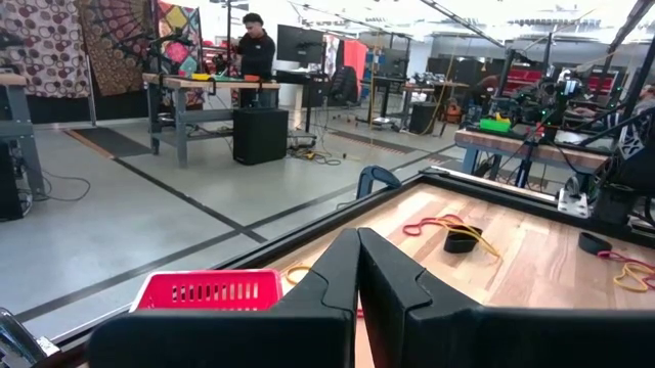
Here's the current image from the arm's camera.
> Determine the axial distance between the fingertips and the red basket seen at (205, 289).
14.5 centimeters.
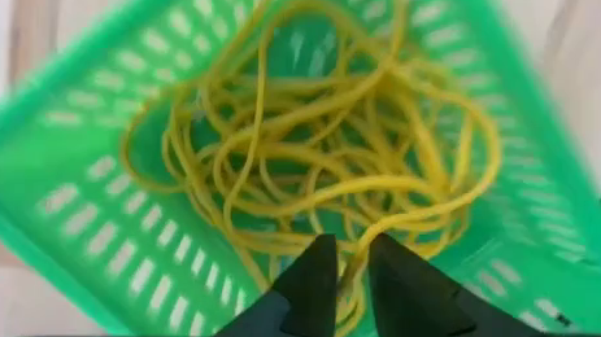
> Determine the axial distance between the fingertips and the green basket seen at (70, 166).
0.8 centimeters.
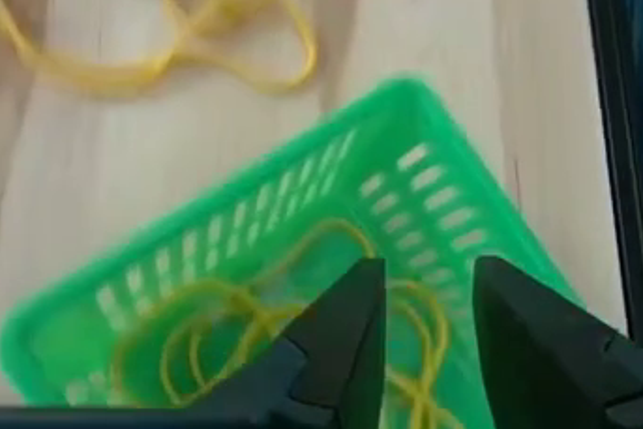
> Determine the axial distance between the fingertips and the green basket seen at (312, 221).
7.9 centimeters.
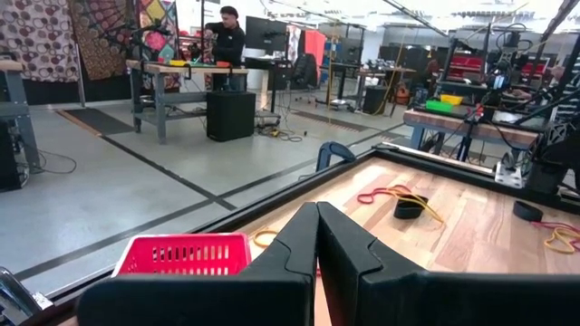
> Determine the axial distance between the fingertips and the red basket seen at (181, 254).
14.6 centimeters.
